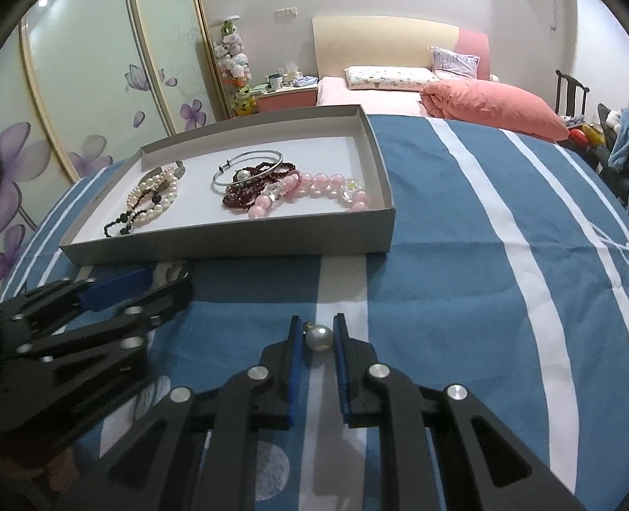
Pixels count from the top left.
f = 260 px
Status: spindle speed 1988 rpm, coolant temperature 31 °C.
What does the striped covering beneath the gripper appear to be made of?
It appears to be made of woven fabric.
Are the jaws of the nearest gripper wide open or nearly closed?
Nearly closed, around a small bead
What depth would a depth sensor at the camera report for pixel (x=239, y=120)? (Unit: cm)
28.2 centimetres
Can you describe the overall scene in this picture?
A black two-fingered gripper reaches over a surface covered in blue and white striped fabric, with a small round silvery bead at its fingertips. Just beyond it is a shallow grey box with a white lining that holds several pieces of jewellery. In the background there is a bedroom with a bed, a bedside table and panels decorated with purple flowers and butterflies.
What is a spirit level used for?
It is used to check whether a surface is perfectly horizontal or vertical.
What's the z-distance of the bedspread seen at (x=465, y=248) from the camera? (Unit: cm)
15.0 centimetres
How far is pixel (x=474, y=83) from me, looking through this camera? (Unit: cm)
81.1 centimetres
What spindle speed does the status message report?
1988 rpm
